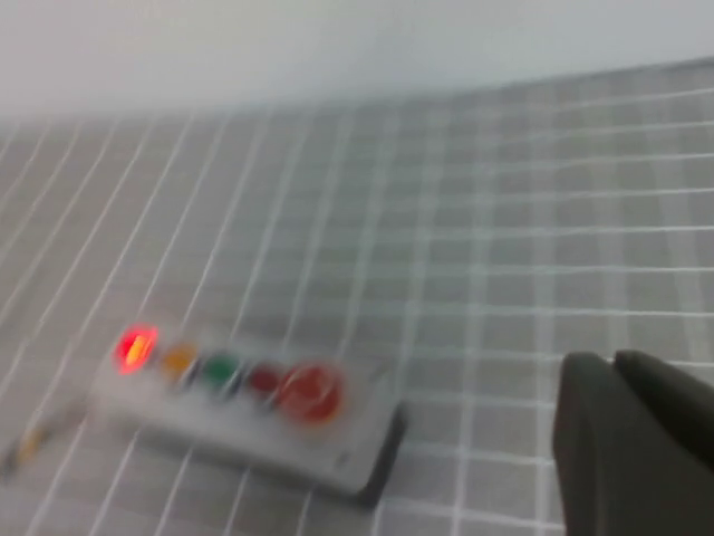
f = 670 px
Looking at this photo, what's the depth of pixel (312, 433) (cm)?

It's about 39.2 cm away.

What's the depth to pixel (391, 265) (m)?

Somewhere near 0.553 m.

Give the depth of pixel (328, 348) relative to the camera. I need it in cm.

Roughly 51.2 cm.

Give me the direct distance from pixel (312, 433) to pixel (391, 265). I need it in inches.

I'd say 7.8 in.

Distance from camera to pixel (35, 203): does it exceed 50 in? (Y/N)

N

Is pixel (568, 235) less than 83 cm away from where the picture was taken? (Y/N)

Y

